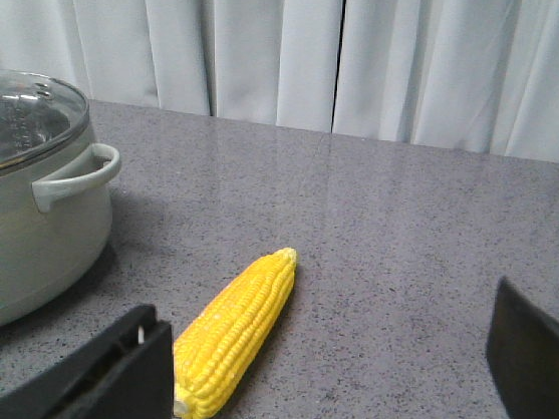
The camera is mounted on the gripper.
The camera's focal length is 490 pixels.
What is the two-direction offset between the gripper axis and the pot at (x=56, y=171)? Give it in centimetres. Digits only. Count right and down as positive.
[-19.2, 3.5]
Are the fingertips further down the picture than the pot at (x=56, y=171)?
yes
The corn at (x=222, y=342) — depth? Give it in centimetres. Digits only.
33.1
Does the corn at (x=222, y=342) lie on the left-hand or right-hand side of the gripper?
left
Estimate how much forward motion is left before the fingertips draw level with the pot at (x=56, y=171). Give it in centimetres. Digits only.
24.2
